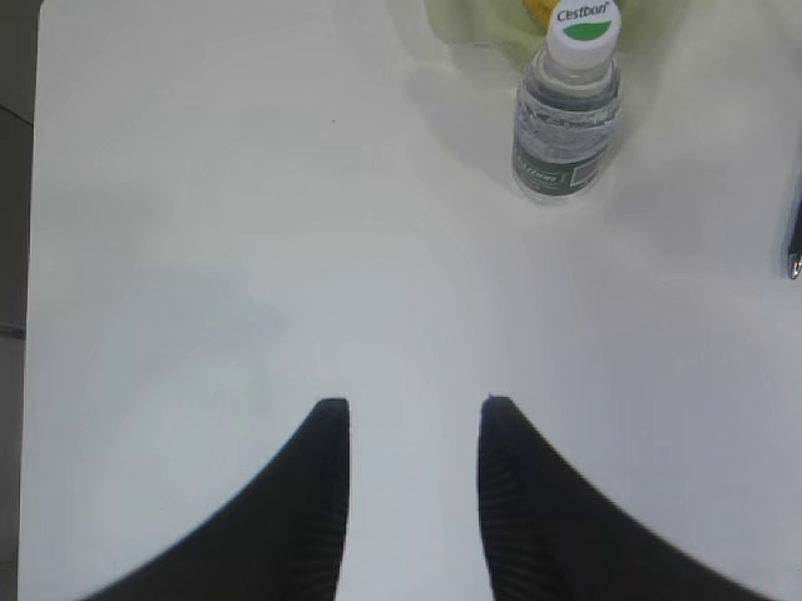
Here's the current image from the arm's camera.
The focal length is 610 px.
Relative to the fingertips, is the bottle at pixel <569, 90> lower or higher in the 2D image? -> higher
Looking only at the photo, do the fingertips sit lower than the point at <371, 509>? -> no
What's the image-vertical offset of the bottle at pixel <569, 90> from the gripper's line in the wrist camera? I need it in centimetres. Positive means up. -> 5.0
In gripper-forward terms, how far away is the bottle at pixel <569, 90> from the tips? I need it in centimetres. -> 22.6
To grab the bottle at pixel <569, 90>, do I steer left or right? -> right
